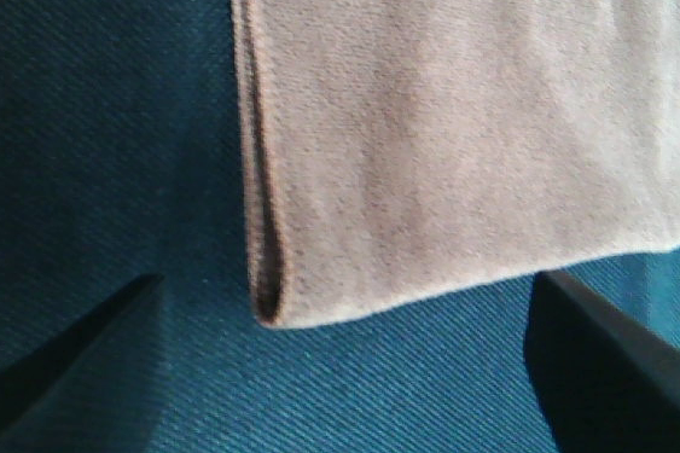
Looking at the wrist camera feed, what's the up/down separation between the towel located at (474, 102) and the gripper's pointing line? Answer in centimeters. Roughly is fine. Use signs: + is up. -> 2
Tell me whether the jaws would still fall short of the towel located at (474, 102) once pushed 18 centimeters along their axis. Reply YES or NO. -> NO.
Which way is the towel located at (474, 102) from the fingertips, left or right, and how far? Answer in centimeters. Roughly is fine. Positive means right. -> 4
